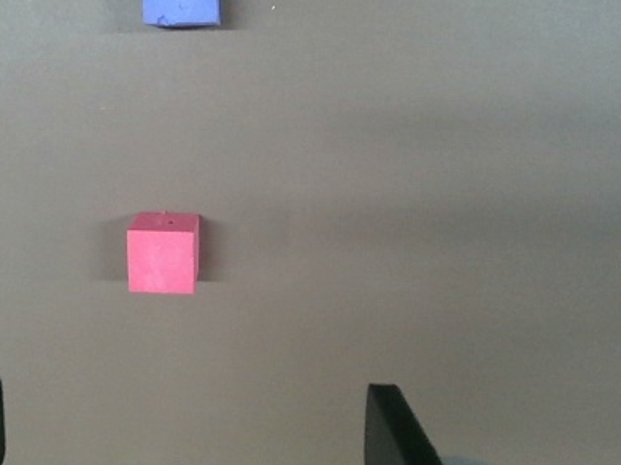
**Question:** If this photo were flipped vertically, would the red-pink cube near column 161, row 235 appear on the left or right side of the gripper?
**Answer:** left

**Question:** Would someone who claims the red-pink cube near column 161, row 235 lies left of the image centre be mistaken?
**Answer:** no

